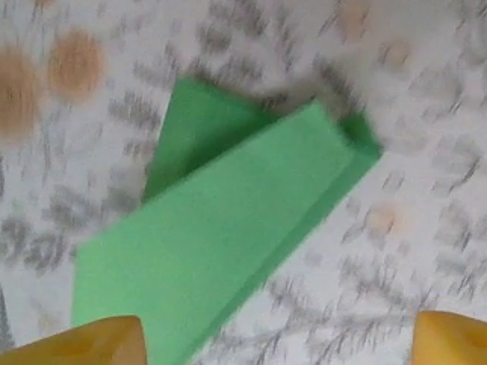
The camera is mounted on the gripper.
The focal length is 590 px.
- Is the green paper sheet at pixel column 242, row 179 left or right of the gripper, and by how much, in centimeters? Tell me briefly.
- Just about 1.0 cm to the left.
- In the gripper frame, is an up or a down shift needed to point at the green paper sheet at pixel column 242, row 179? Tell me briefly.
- Move down.
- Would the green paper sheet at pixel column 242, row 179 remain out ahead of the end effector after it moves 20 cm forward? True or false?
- false
